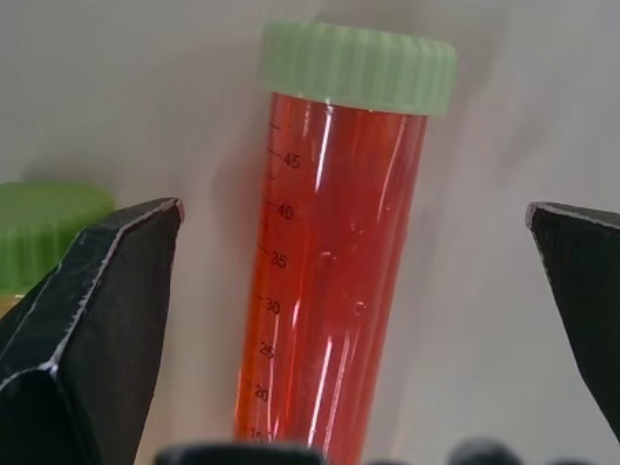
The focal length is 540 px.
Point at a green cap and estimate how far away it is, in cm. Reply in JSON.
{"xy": [382, 72], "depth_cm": 9.4}
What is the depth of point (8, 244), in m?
0.098
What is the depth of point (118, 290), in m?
0.070
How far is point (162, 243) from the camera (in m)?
0.093
